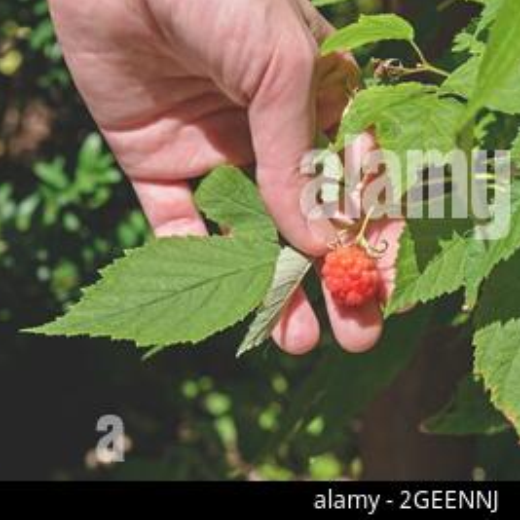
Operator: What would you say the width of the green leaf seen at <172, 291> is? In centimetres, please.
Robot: The green leaf seen at <172, 291>: about 3.2 cm.
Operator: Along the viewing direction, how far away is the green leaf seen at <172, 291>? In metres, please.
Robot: Approximately 0.604 m.
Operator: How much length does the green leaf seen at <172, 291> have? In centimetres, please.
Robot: It comes to about 7.7 cm.
